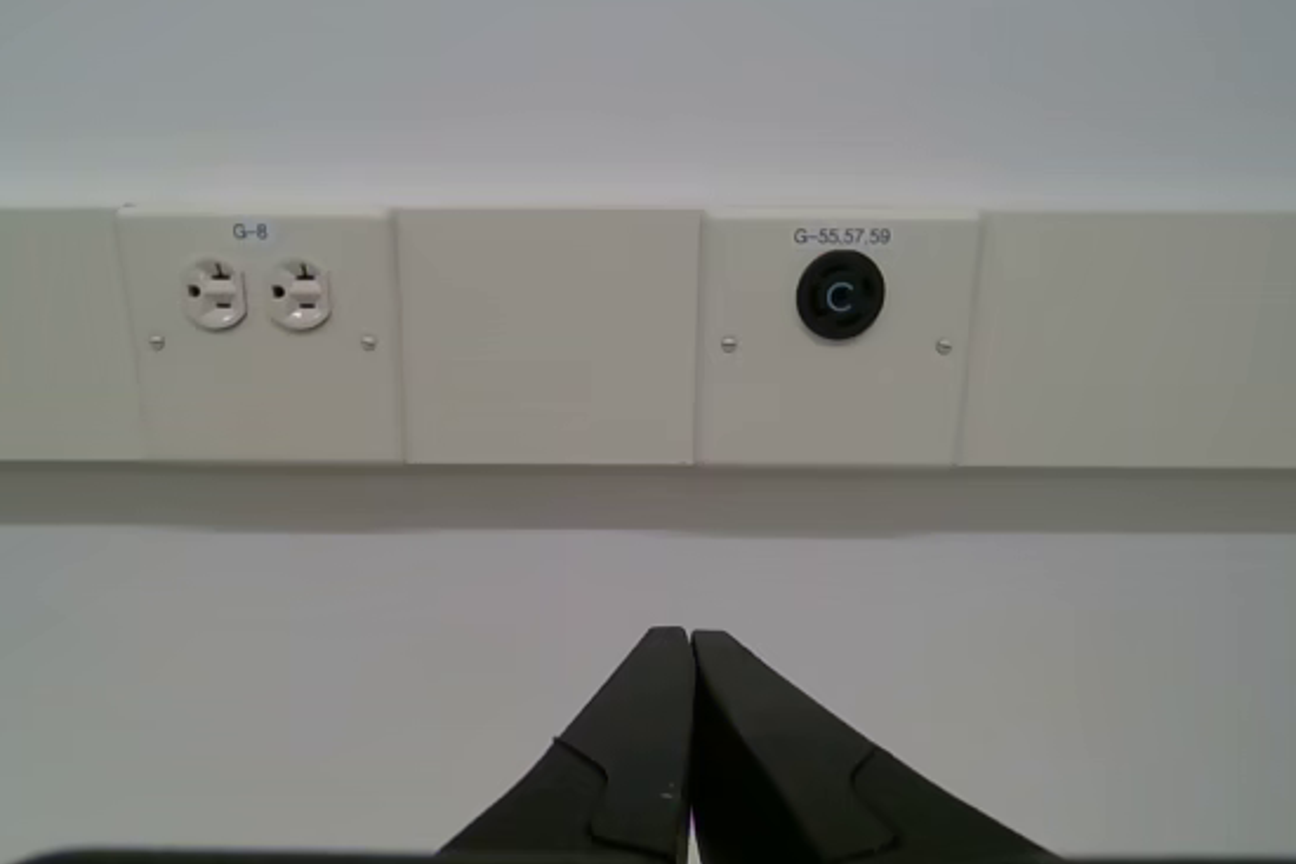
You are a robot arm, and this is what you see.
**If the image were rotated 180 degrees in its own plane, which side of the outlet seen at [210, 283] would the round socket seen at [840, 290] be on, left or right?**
left

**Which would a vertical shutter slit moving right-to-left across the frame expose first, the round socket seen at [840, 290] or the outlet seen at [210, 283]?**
the round socket

